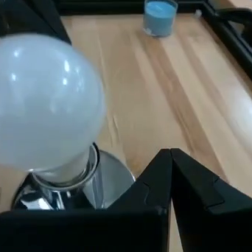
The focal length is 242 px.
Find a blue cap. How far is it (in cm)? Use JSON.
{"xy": [159, 14], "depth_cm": 35.6}
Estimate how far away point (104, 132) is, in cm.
24.9
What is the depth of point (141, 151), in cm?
24.0
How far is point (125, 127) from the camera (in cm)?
25.7
